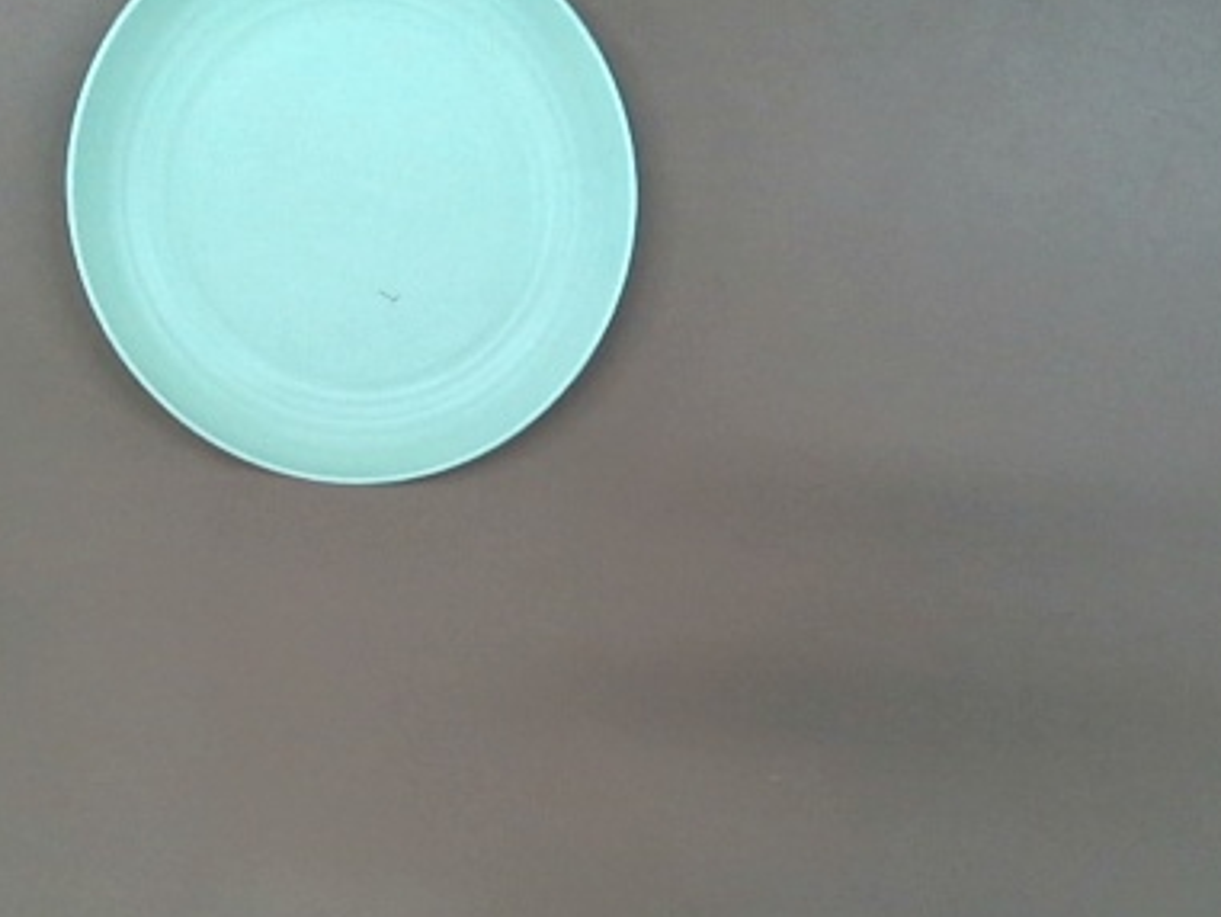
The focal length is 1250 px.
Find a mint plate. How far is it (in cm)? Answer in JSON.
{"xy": [354, 187], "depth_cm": 51.0}
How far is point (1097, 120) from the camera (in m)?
0.512
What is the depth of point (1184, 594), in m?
0.572
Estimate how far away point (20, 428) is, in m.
0.540
